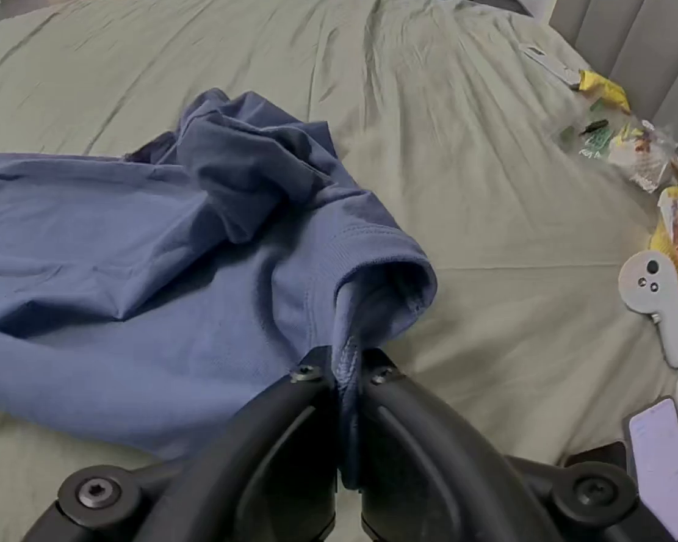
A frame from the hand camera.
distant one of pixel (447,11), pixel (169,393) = pixel (447,11)
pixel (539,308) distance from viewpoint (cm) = 27.4
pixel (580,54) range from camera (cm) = 56.0
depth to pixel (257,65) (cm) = 41.3
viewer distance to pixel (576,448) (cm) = 21.6
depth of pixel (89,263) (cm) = 23.2
